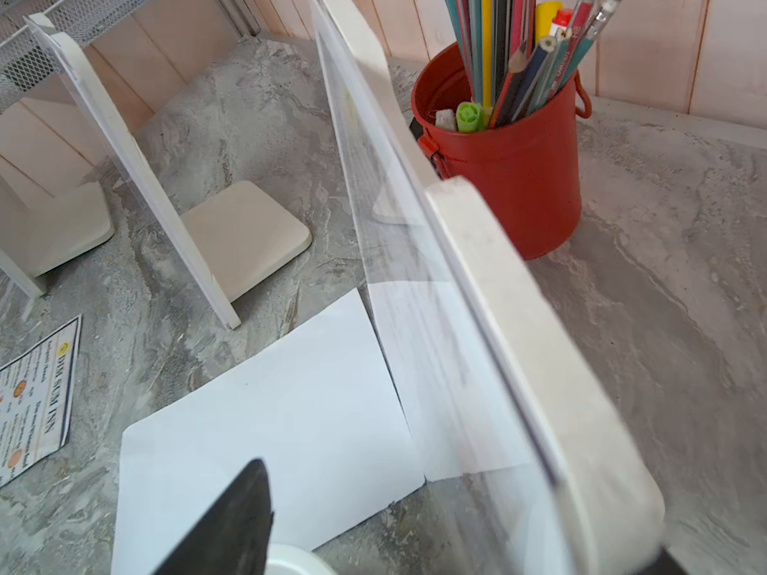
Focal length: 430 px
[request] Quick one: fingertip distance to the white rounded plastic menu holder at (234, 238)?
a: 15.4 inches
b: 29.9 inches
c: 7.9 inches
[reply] a
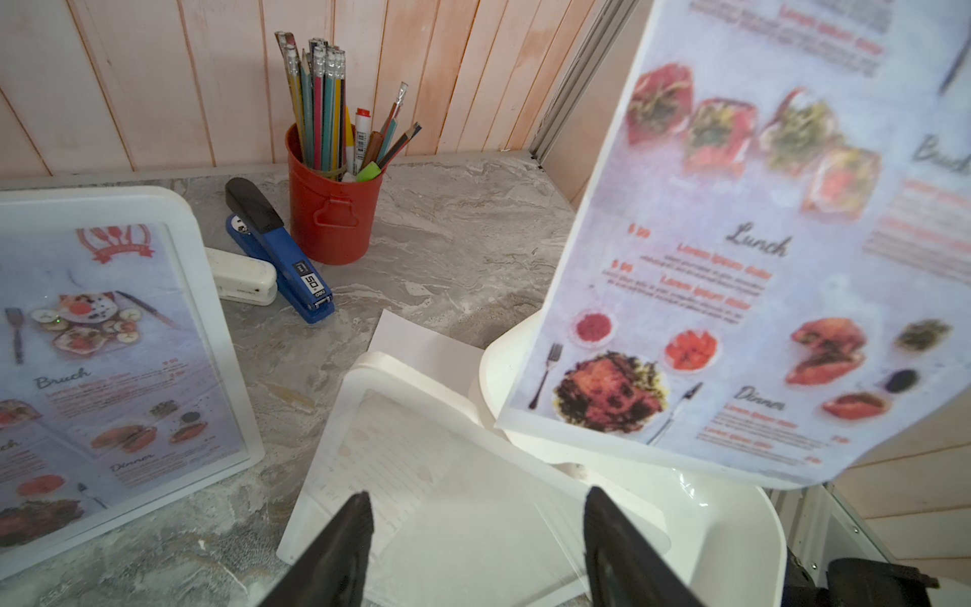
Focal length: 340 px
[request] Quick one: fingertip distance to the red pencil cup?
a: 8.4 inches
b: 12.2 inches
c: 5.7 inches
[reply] b
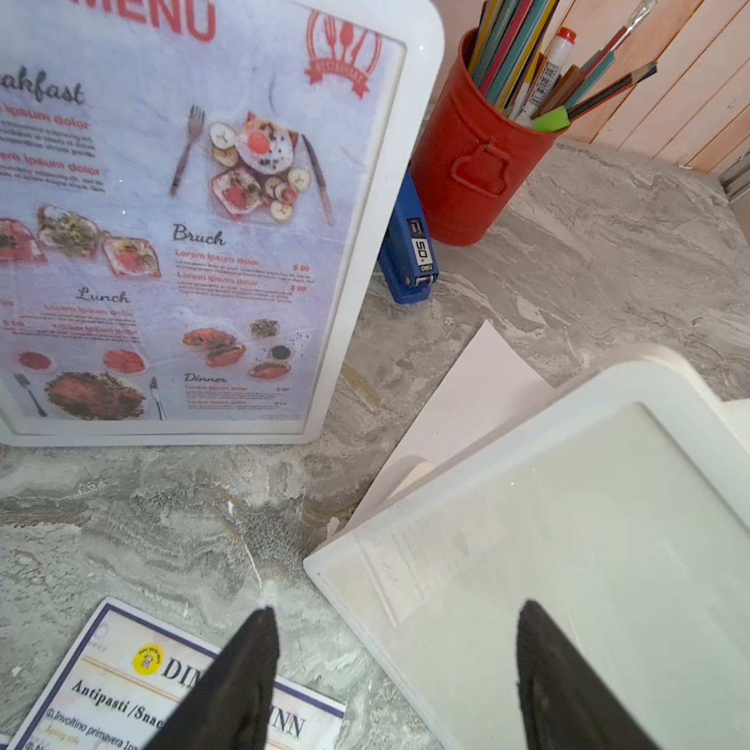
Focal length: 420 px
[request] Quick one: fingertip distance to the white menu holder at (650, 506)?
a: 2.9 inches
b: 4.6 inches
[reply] a
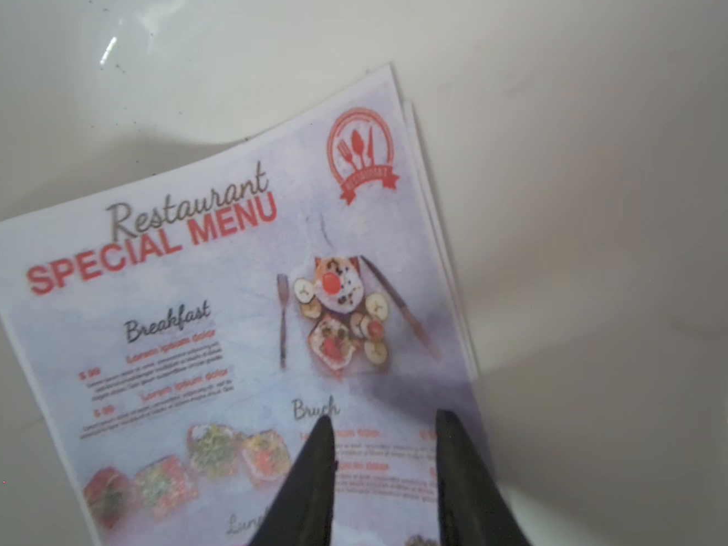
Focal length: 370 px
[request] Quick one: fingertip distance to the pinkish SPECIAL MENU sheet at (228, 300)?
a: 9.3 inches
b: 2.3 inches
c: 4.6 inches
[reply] b
